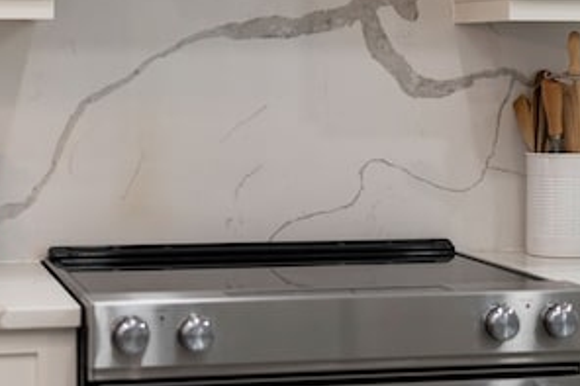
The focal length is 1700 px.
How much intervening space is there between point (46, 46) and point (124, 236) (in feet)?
1.21

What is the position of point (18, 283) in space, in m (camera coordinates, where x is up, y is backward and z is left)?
(-0.14, -2.75, 0.44)

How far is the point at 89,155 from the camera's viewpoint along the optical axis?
9.98 ft

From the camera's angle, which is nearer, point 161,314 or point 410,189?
point 161,314

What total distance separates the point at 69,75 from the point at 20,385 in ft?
2.35

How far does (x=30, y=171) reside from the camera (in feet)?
9.92

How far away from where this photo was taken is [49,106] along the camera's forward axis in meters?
3.03

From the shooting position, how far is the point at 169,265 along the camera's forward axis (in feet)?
9.83

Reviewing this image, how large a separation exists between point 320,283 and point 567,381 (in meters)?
0.42

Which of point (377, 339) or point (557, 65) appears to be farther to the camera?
point (557, 65)

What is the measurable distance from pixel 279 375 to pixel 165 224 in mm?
614

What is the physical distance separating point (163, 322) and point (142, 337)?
0.13 ft

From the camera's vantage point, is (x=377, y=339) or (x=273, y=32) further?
(x=273, y=32)

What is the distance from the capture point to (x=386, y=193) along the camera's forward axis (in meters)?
3.18

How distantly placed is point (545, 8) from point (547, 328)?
60 cm

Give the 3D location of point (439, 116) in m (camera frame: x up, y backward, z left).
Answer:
(0.14, -3.19, -0.28)

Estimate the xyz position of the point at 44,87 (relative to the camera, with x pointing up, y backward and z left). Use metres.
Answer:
(0.19, -3.02, 0.44)

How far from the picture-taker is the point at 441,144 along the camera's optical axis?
319cm

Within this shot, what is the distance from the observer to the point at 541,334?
2609mm

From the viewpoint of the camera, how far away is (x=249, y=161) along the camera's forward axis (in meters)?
3.11

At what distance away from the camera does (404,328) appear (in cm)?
255
